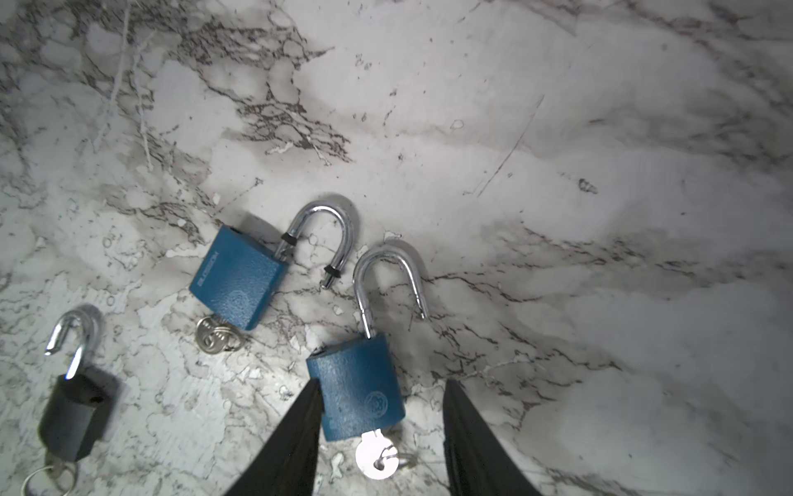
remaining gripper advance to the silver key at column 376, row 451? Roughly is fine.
The silver key at column 376, row 451 lies ahead of the gripper tips, along the gripper axis, by 1 cm.
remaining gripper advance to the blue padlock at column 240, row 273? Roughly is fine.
The blue padlock at column 240, row 273 lies ahead of the gripper tips, along the gripper axis, by 5 cm.
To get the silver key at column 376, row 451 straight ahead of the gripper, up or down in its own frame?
In the gripper frame, pointing straight at the silver key at column 376, row 451 requires the gripper to move down.
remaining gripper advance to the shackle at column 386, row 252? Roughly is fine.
The shackle at column 386, row 252 lies ahead of the gripper tips, along the gripper axis, by 5 cm.
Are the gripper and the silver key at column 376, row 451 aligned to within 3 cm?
No.
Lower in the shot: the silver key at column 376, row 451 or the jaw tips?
In the shot, the silver key at column 376, row 451 appears lower than the jaw tips.
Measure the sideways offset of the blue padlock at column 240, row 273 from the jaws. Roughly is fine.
The lateral offset of the blue padlock at column 240, row 273 from the gripper fingertips is 7 cm left.
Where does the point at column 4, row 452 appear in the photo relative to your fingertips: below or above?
In the photo, the point at column 4, row 452 is below the fingertips.
